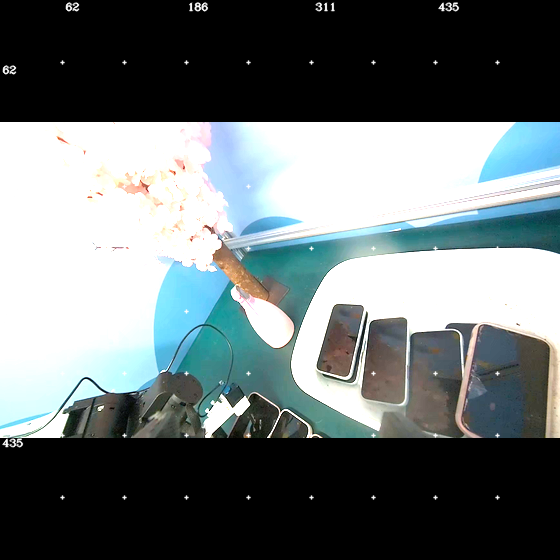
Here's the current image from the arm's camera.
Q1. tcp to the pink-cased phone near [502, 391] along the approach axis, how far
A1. Approx. 13.8 centimetres.

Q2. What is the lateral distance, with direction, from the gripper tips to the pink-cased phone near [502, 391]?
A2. 27.9 centimetres to the right.

